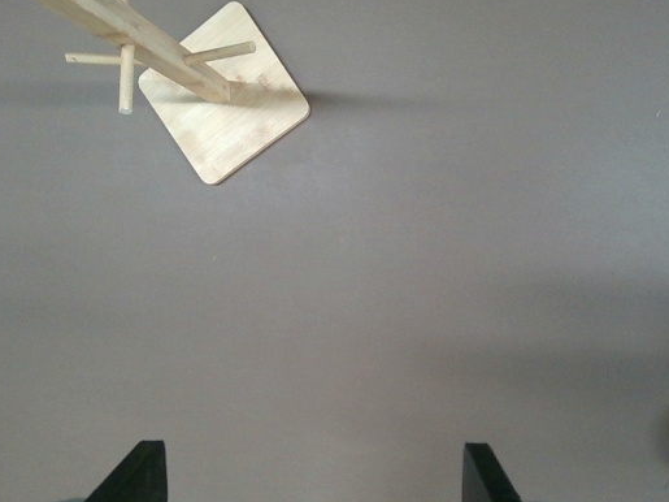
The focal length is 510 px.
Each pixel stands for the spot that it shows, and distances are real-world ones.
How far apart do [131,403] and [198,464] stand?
12.2cm

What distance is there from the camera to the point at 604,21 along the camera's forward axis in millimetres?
560

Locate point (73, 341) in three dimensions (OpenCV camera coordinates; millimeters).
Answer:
(-353, 123, 679)

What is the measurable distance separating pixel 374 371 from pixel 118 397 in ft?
1.15

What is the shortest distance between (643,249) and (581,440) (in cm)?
24.1

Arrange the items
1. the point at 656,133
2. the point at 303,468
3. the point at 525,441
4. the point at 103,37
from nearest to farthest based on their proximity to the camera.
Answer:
the point at 103,37 < the point at 656,133 < the point at 525,441 < the point at 303,468

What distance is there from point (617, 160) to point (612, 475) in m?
0.38

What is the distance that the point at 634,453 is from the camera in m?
0.58

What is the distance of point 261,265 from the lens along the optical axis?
0.64m

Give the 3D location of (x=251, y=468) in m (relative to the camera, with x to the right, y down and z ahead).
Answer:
(-0.111, 0.290, 0.656)

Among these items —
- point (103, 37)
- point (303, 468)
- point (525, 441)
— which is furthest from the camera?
point (303, 468)

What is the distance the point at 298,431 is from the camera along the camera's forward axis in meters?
0.64

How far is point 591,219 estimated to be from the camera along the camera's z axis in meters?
0.58

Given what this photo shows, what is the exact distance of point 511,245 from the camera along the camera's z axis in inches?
23.25

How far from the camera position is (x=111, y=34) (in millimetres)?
386

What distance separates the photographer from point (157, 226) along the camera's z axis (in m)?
0.65

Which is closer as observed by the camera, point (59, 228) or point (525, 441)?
point (525, 441)

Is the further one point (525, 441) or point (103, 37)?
point (525, 441)

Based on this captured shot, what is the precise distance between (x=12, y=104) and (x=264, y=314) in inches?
16.70

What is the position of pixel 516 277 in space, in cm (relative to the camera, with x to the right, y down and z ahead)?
(21.6, 3.2, 59.2)

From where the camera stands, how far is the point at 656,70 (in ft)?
1.82

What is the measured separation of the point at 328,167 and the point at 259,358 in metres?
0.26

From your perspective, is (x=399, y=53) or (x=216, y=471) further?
(x=216, y=471)
